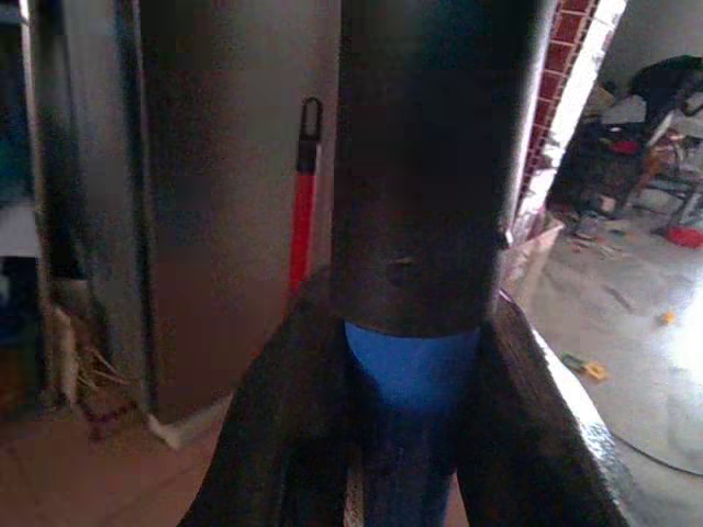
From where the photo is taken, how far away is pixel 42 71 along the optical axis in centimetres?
71.9

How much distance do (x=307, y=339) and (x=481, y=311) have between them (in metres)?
0.025

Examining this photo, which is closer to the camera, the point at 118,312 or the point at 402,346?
the point at 402,346

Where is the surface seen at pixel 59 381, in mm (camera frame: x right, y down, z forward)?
(-642, 267, 951)

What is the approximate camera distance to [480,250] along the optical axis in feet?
0.193

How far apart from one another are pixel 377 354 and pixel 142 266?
768 mm

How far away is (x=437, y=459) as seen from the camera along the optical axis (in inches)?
2.87

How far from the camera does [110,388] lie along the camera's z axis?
0.978 meters

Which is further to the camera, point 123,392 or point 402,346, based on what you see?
point 123,392

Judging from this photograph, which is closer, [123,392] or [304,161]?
[304,161]

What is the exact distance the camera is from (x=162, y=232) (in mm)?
718

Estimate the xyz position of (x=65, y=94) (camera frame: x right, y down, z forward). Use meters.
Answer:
(-0.499, -0.282, 0.753)

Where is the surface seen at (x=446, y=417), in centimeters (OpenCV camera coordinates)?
(1.4, 2.4, 6.8)

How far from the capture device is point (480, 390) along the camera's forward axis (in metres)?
0.066

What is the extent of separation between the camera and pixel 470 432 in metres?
0.069

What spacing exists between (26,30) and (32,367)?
0.630 m

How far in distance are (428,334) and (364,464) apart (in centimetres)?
2.9

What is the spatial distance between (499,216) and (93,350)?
1.074 meters

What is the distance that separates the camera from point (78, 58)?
0.684 meters

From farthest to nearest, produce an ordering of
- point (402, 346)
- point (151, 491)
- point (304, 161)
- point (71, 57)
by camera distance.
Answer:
point (151, 491) → point (71, 57) → point (304, 161) → point (402, 346)

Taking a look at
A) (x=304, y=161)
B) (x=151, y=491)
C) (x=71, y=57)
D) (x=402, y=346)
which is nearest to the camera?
(x=402, y=346)

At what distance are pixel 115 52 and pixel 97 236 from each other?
379 mm

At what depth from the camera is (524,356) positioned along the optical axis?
6.3 cm
